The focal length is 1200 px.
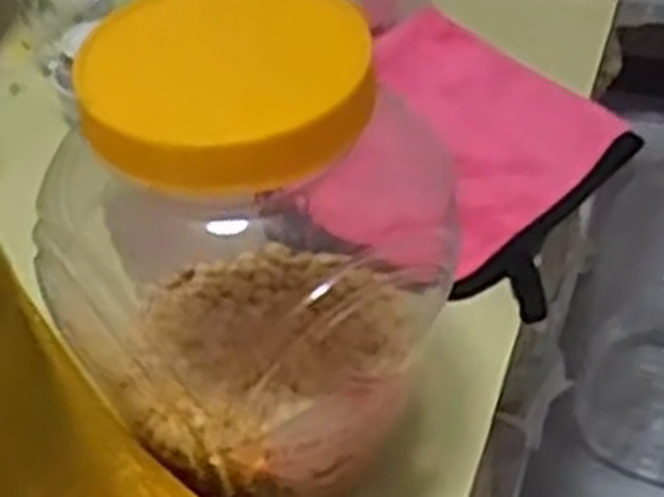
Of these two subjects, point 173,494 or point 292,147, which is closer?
point 292,147

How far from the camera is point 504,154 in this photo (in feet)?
1.991

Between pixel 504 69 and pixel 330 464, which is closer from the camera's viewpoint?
pixel 330 464

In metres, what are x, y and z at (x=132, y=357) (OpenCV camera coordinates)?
(-0.077, 0.042, 0.459)

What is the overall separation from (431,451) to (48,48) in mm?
351

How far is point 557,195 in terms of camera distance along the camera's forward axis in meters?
0.571

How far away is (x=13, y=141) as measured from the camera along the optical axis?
646 millimetres

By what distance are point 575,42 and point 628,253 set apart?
0.349 meters

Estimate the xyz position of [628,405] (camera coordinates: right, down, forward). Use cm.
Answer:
(26.1, 13.9, 108.9)

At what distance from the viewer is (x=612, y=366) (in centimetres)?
109.4

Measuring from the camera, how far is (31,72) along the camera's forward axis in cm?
69.3

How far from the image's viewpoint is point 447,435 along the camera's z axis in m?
0.506

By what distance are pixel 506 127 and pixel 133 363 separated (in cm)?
25.1

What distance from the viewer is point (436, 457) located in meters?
0.497

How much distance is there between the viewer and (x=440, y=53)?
65.1 centimetres

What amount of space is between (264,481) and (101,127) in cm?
15.7

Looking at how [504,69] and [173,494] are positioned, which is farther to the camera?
[504,69]

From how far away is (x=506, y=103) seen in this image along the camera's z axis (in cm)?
62.6

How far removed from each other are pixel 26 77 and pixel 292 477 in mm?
351

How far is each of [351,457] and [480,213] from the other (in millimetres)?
162

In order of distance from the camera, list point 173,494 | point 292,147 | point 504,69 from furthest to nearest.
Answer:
1. point 504,69
2. point 173,494
3. point 292,147

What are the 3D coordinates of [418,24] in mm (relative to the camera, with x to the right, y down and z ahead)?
(46, -121, 654)

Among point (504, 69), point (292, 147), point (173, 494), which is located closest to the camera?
point (292, 147)
